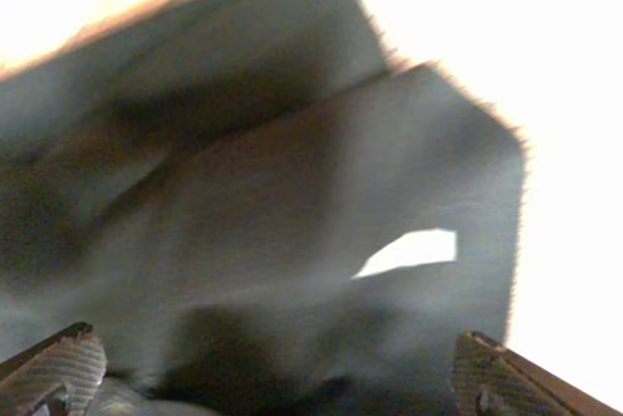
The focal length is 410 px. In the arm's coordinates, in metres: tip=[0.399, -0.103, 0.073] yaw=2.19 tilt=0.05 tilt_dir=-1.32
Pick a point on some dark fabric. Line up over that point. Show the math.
Dark fabric: pixel (157, 192)
Where the gripper would land: (284, 219)
Error right in the picture ~ -0.049 m
Error up in the picture ~ 0.007 m
Picture right, in the arm's axes = (cos(yaw), sin(yaw)) = (cos(2.19), sin(2.19)) = (-0.580, 0.814)
Picture up, in the arm's axes = (-sin(yaw), cos(yaw)) = (-0.814, -0.580)
Move = error right * picture right + error up * picture up = -0.049 * (-0.580, 0.814) + 0.007 * (-0.814, -0.580) = (0.023, -0.044) m
New position = tip + move = (0.399, -0.103) + (0.023, -0.044) = (0.422, -0.147) m
Distance to move = sqrt(0.023**2 + (-0.044)**2) = 0.050 m
Lined up already (within 0.02 m)? 0.050 >= 0.02, so no
